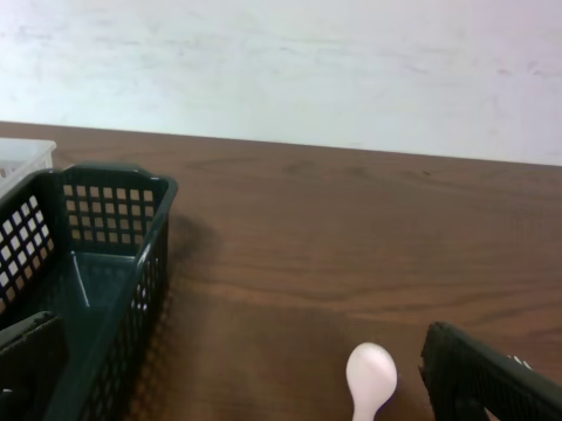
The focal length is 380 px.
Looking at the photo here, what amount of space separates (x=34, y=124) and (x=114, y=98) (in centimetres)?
16.2

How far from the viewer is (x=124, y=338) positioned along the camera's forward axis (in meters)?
0.211

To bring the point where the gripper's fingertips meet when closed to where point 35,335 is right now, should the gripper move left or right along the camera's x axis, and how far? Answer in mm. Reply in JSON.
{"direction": "left", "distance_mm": 45}

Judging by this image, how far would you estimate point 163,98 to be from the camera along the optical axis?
0.560 metres

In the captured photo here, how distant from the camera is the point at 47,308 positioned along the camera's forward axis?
0.285 m

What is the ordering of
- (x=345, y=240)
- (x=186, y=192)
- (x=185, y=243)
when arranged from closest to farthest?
(x=185, y=243) < (x=345, y=240) < (x=186, y=192)

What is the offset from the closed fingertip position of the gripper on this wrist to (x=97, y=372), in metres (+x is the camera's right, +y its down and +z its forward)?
(-0.074, 0.040, 0.072)

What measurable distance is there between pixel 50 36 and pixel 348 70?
43.0 centimetres

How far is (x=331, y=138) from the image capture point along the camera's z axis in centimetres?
59.1

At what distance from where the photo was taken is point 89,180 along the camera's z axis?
1.009ft

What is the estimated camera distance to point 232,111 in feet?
1.865

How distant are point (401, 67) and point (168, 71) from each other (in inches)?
12.84

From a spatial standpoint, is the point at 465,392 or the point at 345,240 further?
the point at 345,240

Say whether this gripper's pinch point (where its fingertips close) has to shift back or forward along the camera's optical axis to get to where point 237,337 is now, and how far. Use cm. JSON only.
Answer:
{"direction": "forward", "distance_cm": 19.4}

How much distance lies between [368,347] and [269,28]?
0.419m

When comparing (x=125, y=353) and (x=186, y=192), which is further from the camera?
(x=186, y=192)

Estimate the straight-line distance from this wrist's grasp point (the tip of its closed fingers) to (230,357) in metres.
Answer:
0.194

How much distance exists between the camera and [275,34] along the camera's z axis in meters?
0.509

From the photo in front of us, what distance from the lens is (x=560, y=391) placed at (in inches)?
2.65

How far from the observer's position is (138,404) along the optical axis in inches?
9.25

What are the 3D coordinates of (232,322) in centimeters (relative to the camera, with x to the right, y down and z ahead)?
(-3.9, 8.9, 30.0)

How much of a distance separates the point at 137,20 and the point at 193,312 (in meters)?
0.417

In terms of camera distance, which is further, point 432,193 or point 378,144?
point 378,144

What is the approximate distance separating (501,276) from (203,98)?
0.435 metres

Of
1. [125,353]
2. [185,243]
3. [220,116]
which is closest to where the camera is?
[125,353]

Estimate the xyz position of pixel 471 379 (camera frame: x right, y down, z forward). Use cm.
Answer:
(3.8, 3.4, 8.1)

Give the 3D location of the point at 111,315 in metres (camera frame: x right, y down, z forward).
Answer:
(-0.091, 0.056, 0.195)
